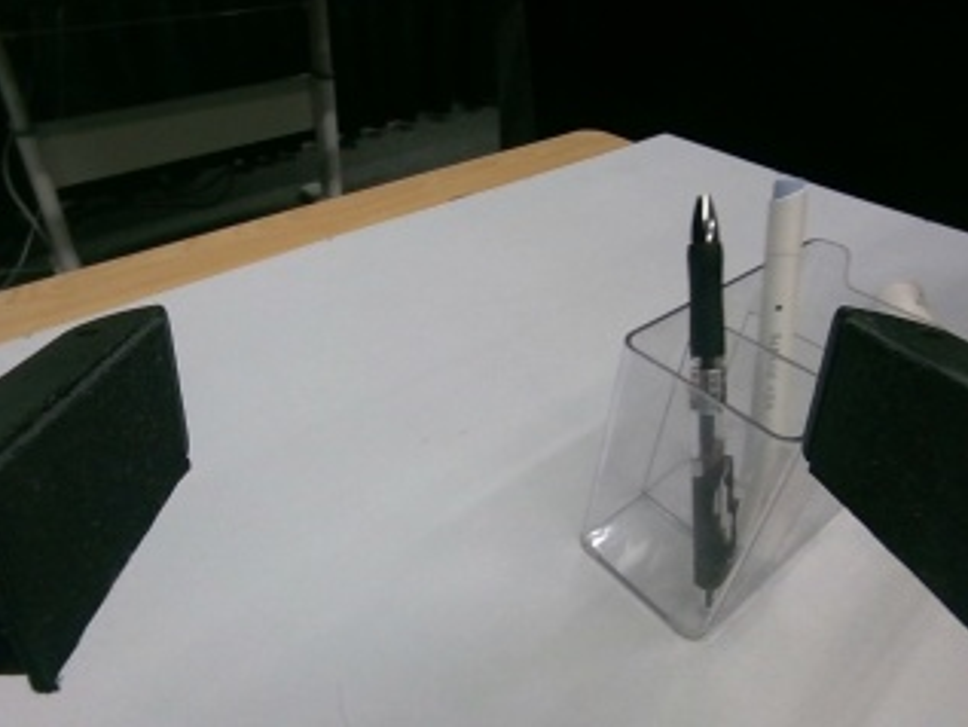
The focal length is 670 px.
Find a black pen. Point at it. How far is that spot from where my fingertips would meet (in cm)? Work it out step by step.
Where the fingertips would meet: pixel (504, 372), depth ~ 11.2 cm
Black pen: pixel (713, 465), depth ~ 19.8 cm
Ahead = object depth - fingertip depth = 19.8 - 11.2 = 8.6 cm
Right of the fingertips ~ 7.0 cm
Down from the fingertips ~ 3.0 cm
Total distance = sqrt(ahead**2 + right**2 + down**2) = sqrt(8.6**2 + 7.0**2 + 3.0**2) = 11.5 cm
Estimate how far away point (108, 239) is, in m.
1.924
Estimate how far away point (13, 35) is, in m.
1.686
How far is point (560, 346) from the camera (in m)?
0.385
